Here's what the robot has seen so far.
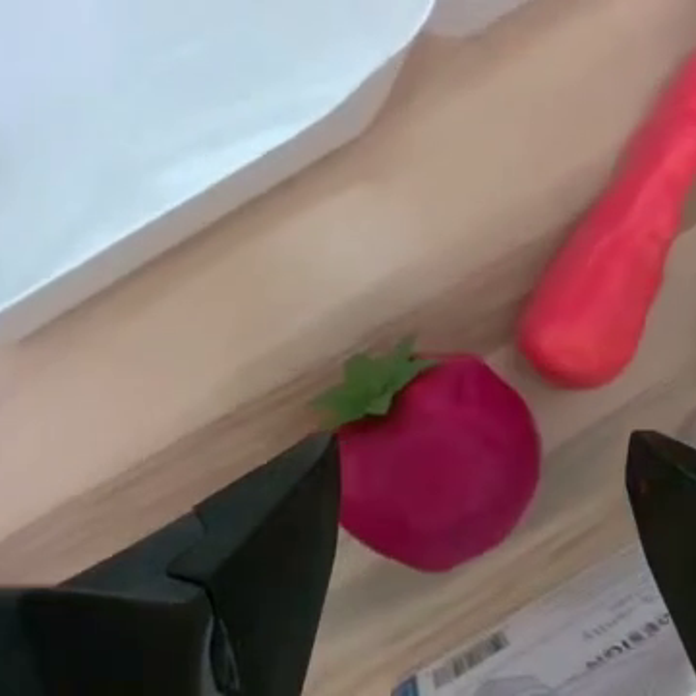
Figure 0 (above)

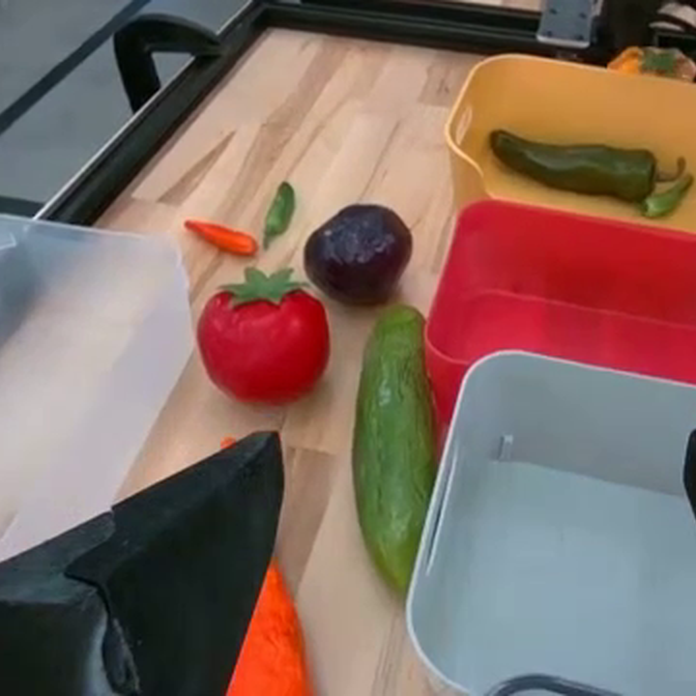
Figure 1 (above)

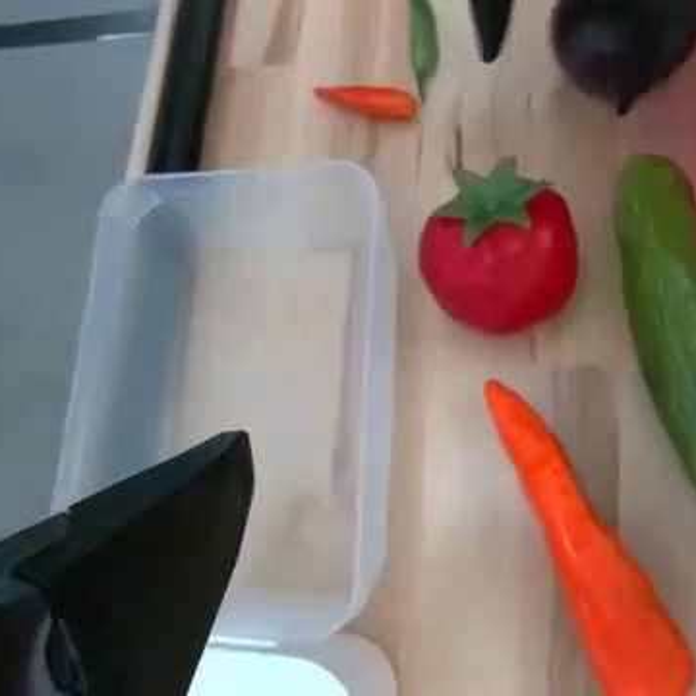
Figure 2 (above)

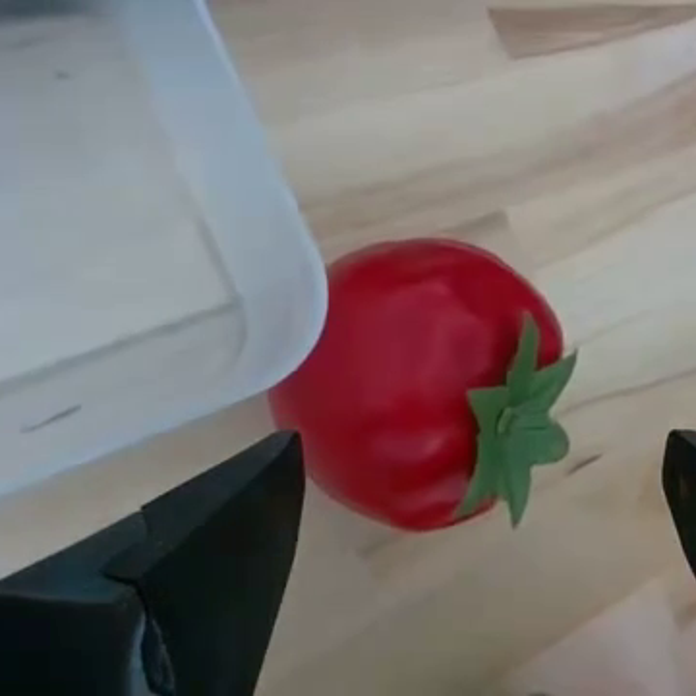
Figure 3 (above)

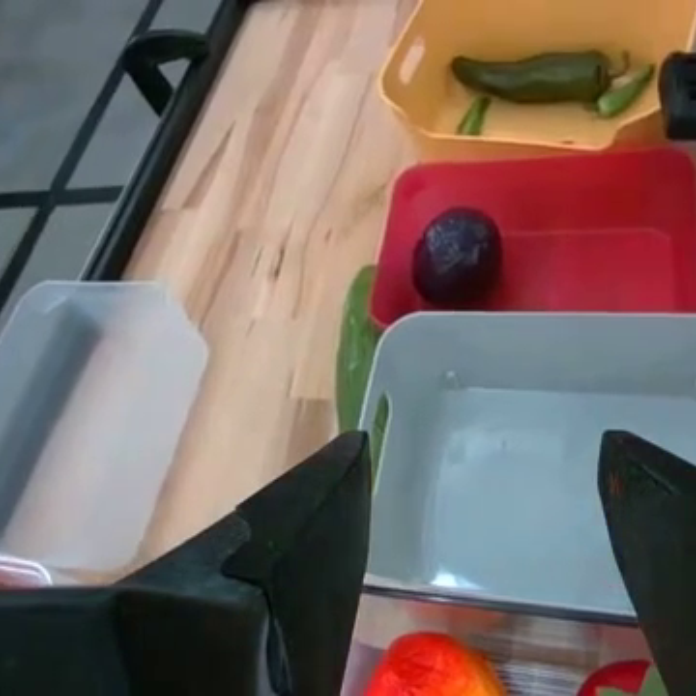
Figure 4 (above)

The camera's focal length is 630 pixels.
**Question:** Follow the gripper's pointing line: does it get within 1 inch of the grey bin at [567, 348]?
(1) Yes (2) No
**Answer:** 2

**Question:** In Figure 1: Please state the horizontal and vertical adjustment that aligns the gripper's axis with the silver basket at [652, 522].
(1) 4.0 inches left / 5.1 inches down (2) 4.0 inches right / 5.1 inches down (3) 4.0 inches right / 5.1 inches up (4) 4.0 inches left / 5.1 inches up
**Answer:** 2

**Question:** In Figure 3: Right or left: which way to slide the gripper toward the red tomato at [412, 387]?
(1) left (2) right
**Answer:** 1

